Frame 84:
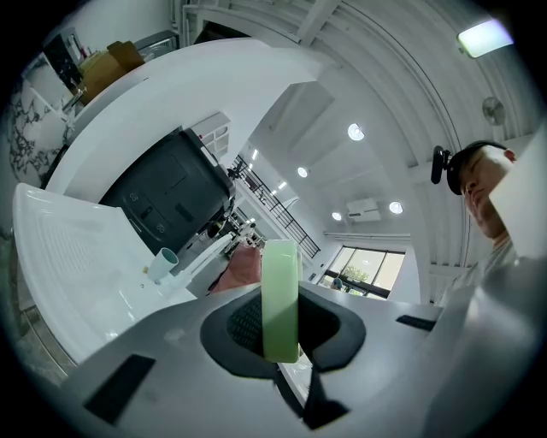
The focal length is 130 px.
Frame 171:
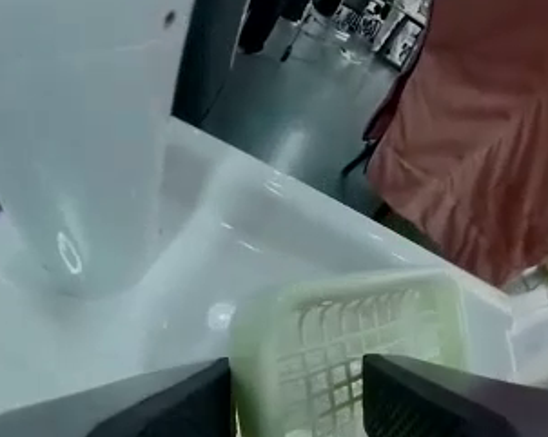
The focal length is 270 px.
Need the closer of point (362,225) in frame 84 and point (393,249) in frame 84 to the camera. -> point (393,249) in frame 84
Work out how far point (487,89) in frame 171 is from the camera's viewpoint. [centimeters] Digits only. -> 38
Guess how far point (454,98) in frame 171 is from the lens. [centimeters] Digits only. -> 45
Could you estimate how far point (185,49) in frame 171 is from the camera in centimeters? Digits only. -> 37
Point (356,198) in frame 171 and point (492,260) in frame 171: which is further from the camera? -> point (356,198) in frame 171
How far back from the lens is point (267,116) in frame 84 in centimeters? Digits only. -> 540
